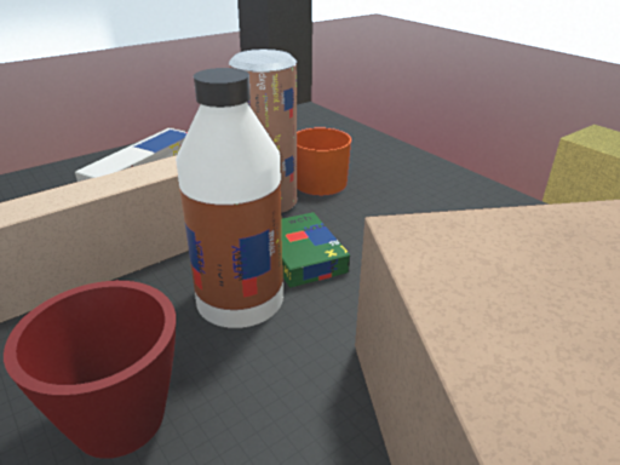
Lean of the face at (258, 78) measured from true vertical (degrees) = 0
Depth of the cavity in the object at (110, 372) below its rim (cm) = 6.3
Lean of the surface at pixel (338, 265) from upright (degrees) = 0
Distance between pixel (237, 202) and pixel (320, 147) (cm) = 25.1
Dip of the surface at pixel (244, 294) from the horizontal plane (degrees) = 90
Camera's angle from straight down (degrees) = 57
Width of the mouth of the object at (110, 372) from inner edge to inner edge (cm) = 6.5
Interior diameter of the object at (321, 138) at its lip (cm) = 5.5
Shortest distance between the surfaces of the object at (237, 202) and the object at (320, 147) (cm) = 13.1
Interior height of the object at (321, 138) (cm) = 4.5
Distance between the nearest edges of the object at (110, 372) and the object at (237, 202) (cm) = 4.7
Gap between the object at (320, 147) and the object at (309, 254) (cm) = 6.1
